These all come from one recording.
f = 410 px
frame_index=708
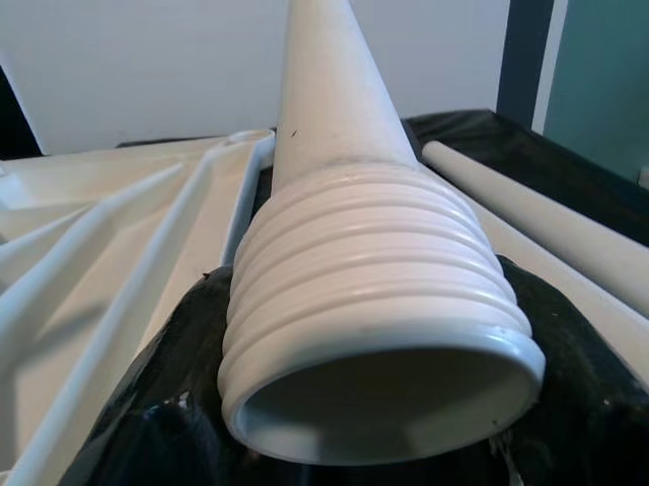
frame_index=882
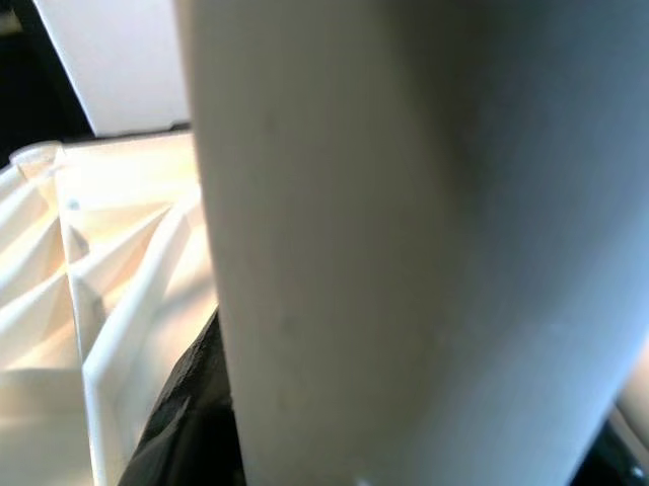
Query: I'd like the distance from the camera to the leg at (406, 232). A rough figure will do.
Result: 5 centimeters.
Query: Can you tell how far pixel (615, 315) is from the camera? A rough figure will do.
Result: 5 centimeters.
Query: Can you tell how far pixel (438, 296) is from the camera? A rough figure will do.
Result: 5 centimeters.
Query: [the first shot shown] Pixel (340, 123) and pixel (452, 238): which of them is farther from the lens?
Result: Pixel (340, 123).
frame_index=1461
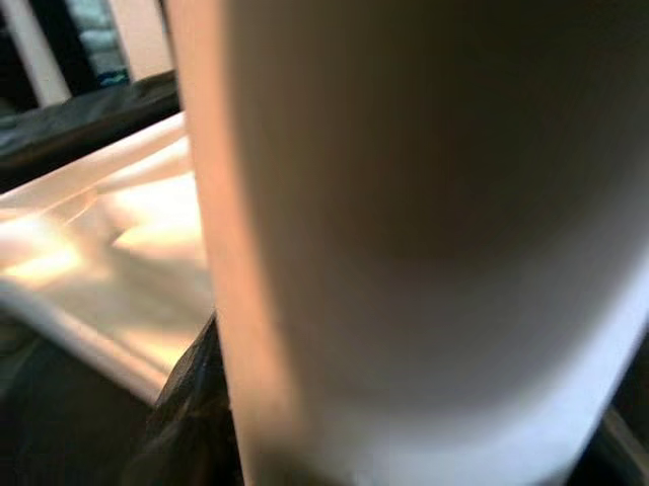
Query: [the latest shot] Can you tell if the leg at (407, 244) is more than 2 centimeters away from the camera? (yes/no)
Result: Yes.
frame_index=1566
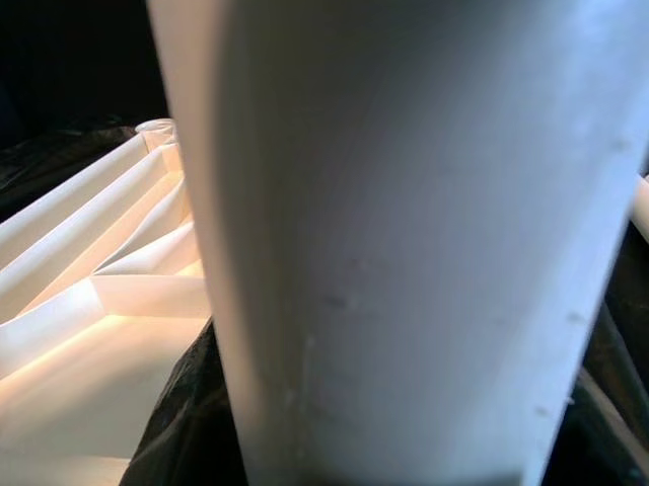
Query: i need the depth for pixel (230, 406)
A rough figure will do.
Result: 6 centimeters.
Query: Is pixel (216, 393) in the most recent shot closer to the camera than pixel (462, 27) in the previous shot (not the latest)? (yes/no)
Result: No.
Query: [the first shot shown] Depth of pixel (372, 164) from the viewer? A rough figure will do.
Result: 7 centimeters.
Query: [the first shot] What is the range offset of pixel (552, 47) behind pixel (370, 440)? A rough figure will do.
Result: 56 centimeters.
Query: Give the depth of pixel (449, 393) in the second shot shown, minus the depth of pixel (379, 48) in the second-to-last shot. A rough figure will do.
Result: 2 centimeters.
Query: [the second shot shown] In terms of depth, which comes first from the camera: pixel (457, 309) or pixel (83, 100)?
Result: Pixel (457, 309).
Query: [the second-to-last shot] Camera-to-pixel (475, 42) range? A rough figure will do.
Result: 4 centimeters.
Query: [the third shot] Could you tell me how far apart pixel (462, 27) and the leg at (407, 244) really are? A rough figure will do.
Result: 2 centimeters.
